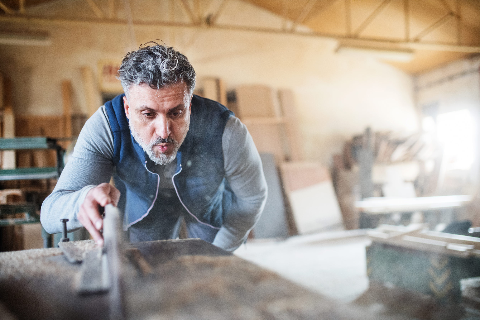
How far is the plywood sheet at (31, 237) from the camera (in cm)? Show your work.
Endpoints: (32, 223), (32, 248)
Physical span ≈ 17.9 cm
Span in the image = 248 - 223 = 25 px
Focal length ≈ 290 px
Distance from the camera = focal length * physical span / span in the image = 290 * 17.9 / 25 = 207.6 cm
